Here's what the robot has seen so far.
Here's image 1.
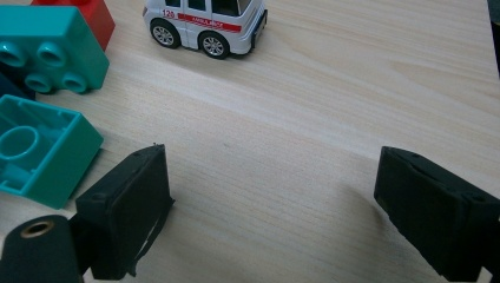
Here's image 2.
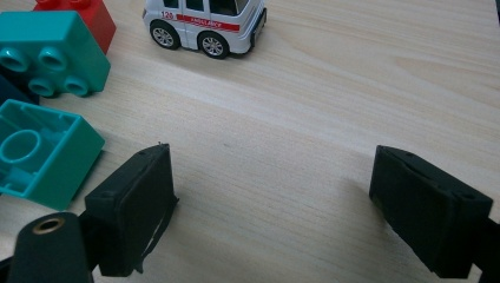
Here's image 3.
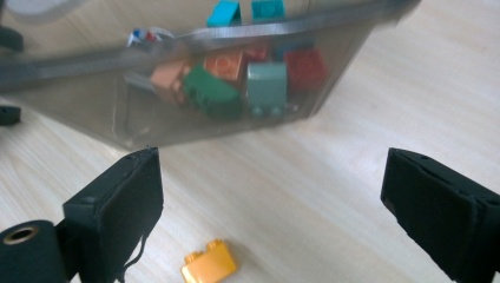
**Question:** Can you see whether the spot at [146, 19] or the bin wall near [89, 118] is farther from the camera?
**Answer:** spot at [146, 19]

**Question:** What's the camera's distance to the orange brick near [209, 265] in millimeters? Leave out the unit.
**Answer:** 162

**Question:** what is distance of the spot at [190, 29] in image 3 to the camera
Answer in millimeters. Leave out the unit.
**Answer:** 277

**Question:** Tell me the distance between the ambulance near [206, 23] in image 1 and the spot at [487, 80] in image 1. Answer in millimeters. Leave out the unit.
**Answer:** 154

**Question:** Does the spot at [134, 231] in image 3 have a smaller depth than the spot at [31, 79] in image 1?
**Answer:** yes

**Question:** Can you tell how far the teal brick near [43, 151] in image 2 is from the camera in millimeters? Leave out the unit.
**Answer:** 90

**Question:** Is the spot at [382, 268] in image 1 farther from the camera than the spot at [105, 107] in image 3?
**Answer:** no

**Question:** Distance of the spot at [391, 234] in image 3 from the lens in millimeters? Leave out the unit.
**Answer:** 191

